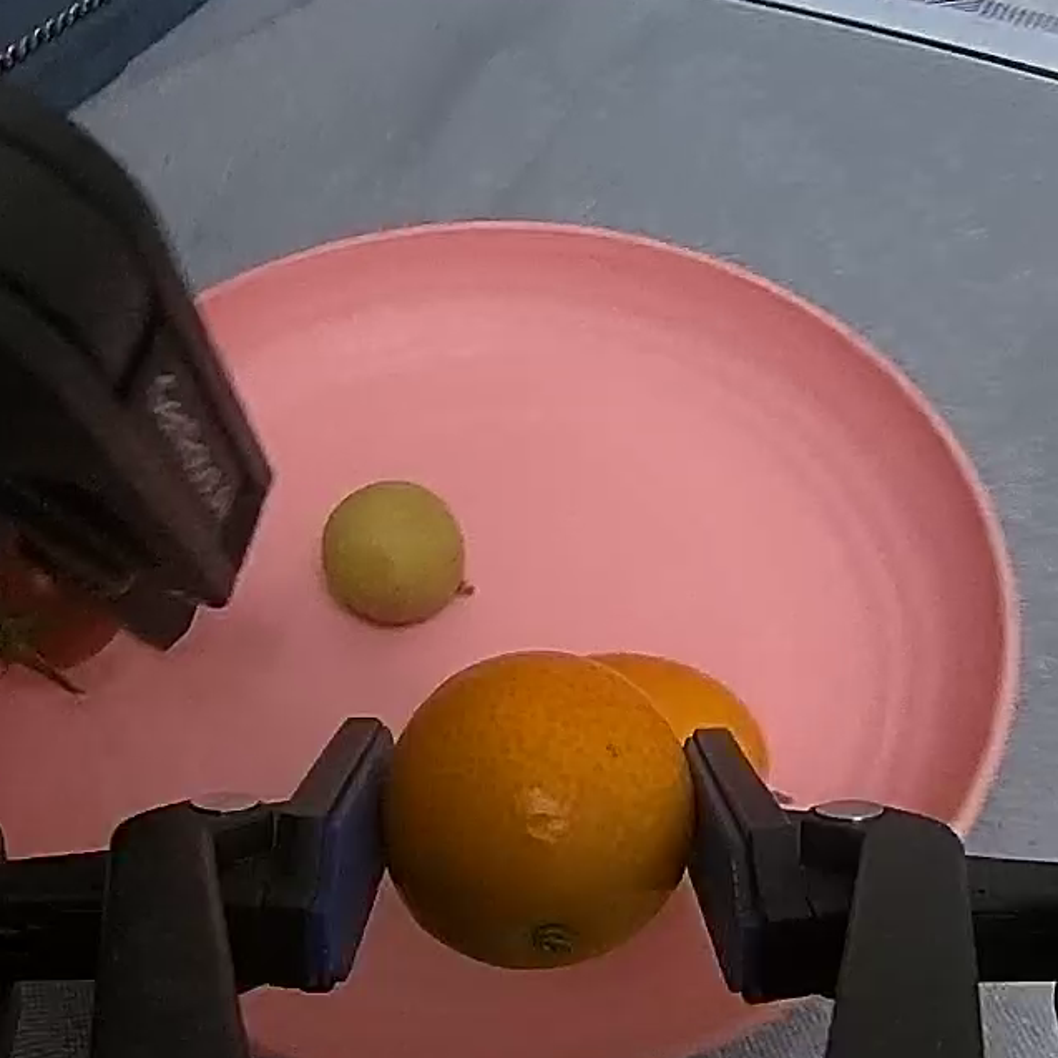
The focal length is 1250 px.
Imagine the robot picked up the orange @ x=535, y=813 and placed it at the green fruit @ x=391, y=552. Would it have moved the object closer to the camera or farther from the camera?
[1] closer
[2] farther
2
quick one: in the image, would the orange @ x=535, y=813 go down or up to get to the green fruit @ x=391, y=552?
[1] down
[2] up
2
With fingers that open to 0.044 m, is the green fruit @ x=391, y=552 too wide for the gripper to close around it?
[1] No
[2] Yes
1
